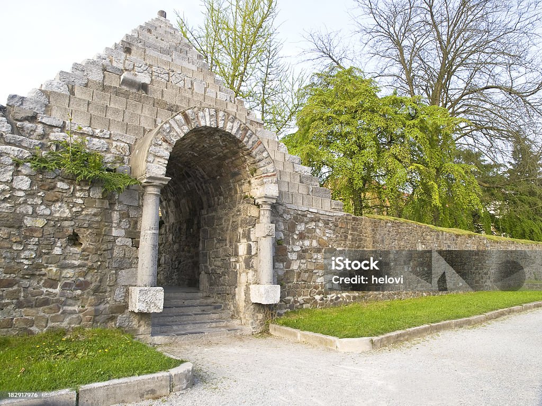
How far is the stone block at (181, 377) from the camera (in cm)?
417.2
